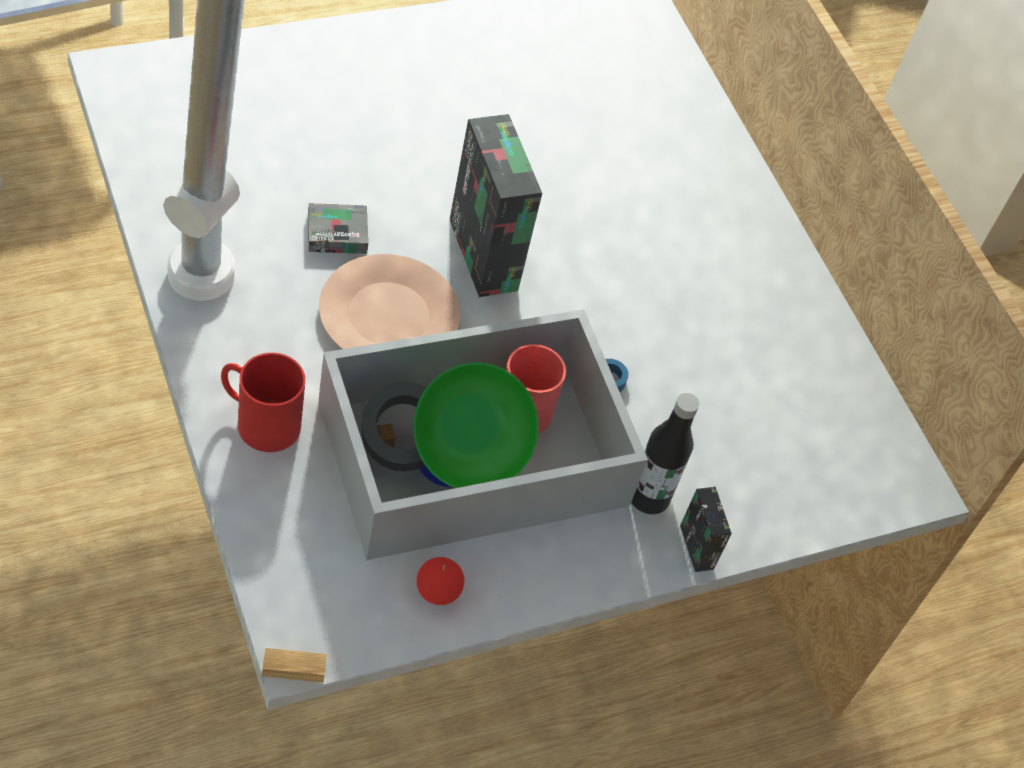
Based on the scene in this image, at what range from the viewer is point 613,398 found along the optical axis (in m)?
2.333

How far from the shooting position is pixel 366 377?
2362 millimetres

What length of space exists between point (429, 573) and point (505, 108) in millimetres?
918

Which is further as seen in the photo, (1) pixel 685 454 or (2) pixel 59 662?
(2) pixel 59 662

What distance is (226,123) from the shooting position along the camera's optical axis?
2.212 metres

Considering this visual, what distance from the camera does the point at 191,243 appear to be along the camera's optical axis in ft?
7.873

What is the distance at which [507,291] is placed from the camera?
2.565 m

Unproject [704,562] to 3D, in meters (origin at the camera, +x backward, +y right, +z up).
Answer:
(-2.313, 0.261, -0.242)

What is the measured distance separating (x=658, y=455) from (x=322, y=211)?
26.44 inches

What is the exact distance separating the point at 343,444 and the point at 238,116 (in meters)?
0.684

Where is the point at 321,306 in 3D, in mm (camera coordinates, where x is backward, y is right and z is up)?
(-2480, -277, 113)

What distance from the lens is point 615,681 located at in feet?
9.784

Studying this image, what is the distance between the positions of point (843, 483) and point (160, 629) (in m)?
1.200

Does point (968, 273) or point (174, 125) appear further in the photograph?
point (174, 125)

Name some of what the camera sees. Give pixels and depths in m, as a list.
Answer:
- plate (386, 301): 2.519 m

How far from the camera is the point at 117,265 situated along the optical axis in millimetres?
3346

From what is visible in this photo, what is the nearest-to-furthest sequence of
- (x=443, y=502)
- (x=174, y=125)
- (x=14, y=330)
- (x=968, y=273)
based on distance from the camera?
(x=443, y=502), (x=968, y=273), (x=174, y=125), (x=14, y=330)

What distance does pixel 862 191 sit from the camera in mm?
2556
